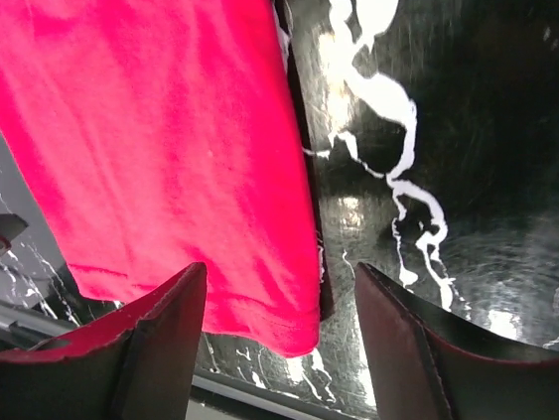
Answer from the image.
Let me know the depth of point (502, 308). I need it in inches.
5.5 in, roughly.

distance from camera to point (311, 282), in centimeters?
It's about 16.8 cm away.

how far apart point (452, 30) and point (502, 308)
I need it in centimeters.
It's about 9.8 cm.

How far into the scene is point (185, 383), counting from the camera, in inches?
Its depth is about 4.6 in.

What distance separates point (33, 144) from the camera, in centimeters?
22.9 cm.

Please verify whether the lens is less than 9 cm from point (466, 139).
No.

